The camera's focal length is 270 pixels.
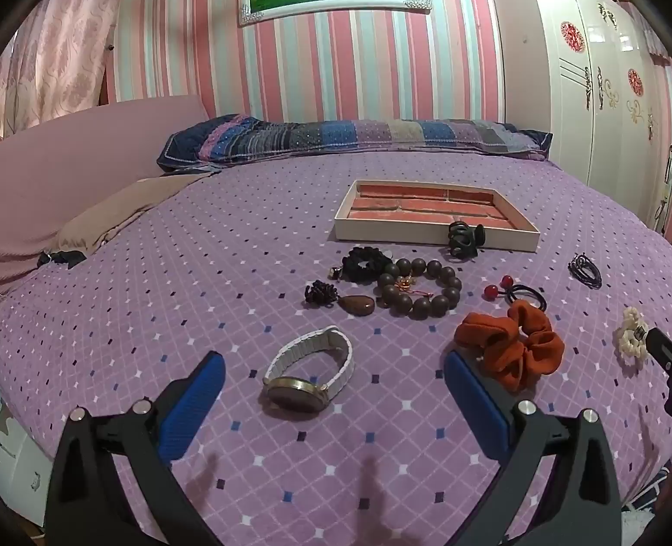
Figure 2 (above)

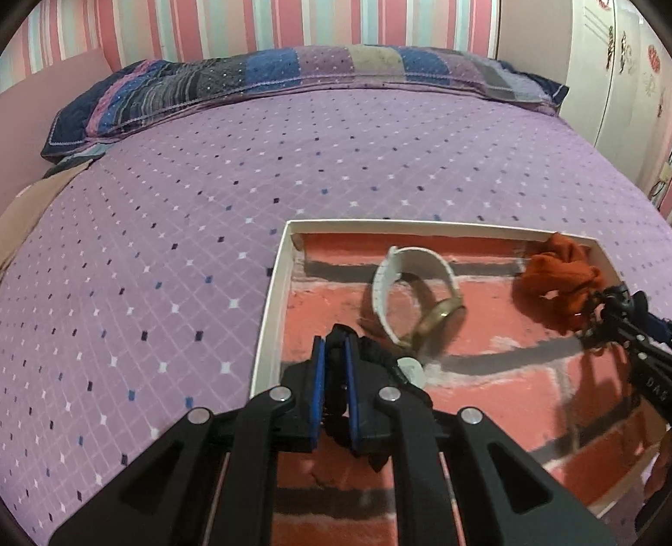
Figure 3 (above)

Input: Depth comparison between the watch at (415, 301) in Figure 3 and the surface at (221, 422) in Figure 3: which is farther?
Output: Of the watch at (415, 301) in Figure 3 and the surface at (221, 422) in Figure 3, the one farther from the camera is the watch at (415, 301) in Figure 3.
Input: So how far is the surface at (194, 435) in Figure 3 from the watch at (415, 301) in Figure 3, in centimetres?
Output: Measured point to point, the surface at (194, 435) in Figure 3 and the watch at (415, 301) in Figure 3 are 16.4 cm apart.
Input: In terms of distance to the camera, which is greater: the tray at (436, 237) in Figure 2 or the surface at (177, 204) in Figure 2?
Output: Between the tray at (436, 237) in Figure 2 and the surface at (177, 204) in Figure 2, the one lying at greater depth is the surface at (177, 204) in Figure 2.
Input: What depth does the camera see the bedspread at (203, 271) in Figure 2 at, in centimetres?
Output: The distance from the camera to the bedspread at (203, 271) in Figure 2 comes out to 35.6 cm.
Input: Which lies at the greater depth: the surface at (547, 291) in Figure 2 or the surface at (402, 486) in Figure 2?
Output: Checking the surface at (547, 291) in Figure 2 against the surface at (402, 486) in Figure 2, the farther from the camera turns out to be the surface at (547, 291) in Figure 2.
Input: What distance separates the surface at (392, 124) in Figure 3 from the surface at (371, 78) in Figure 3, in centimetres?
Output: The distance from the surface at (392, 124) in Figure 3 to the surface at (371, 78) in Figure 3 is 38.5 cm.
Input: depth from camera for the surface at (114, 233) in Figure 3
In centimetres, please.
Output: The surface at (114, 233) in Figure 3 lies at roughly 26.1 cm from the camera.
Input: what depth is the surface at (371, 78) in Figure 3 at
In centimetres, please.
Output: The surface at (371, 78) in Figure 3 has a depth from the camera of 64.8 cm.
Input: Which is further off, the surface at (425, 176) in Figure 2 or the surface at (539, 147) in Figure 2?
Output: Between the surface at (425, 176) in Figure 2 and the surface at (539, 147) in Figure 2, the one lying at greater depth is the surface at (539, 147) in Figure 2.
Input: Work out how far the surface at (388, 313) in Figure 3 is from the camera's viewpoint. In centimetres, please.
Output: The scene depth at the surface at (388, 313) in Figure 3 is 17.9 cm.
